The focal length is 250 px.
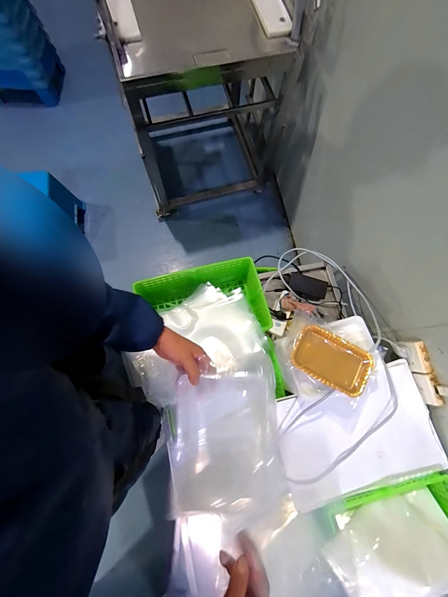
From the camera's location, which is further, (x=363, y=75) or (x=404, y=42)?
(x=363, y=75)

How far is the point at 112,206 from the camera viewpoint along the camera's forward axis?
1404 mm

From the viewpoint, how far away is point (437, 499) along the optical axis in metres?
0.69

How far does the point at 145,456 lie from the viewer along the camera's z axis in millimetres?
525

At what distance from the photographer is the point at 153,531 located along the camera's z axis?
109.1 centimetres

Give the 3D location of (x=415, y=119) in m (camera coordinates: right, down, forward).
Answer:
(0.559, -0.522, 0.741)

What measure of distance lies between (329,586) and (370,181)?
1.15m

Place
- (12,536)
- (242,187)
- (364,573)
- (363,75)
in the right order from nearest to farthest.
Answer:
1. (12,536)
2. (364,573)
3. (363,75)
4. (242,187)

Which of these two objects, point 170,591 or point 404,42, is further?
point 404,42

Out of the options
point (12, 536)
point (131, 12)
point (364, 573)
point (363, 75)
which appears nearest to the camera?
point (12, 536)

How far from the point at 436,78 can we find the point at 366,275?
0.56m

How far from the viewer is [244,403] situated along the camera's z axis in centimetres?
44.6

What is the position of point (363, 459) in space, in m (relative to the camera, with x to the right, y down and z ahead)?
(0.376, 0.434, 0.684)

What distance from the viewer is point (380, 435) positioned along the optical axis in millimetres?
700

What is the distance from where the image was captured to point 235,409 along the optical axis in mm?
446

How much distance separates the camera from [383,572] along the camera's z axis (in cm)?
58.1

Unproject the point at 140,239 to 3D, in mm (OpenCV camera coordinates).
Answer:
(-467, -327, 1417)

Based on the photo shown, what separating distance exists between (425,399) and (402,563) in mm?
383

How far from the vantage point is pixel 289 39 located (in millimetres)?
828

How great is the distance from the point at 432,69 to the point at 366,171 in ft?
0.91

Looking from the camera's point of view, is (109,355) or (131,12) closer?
(109,355)

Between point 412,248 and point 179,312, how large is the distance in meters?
0.75

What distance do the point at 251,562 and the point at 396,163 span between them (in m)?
1.05
